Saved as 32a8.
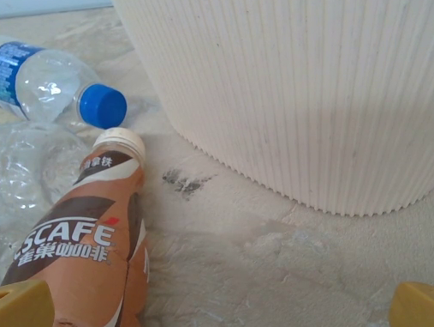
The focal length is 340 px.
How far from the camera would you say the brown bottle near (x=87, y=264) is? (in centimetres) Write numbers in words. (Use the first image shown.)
Twelve centimetres
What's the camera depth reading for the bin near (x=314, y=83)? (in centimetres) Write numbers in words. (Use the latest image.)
Twelve centimetres
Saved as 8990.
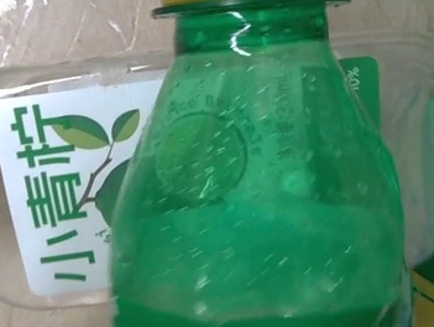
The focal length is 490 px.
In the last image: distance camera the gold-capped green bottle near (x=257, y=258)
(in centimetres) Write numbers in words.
Seven centimetres
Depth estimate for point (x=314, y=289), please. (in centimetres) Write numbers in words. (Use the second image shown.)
Seven centimetres
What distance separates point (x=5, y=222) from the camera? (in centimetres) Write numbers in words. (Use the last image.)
Twelve centimetres
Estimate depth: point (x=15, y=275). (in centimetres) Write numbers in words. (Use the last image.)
Twelve centimetres
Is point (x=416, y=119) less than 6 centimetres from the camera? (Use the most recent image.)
No
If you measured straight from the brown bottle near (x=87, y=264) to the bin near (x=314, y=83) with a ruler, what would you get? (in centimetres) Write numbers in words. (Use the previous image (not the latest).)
Ten centimetres
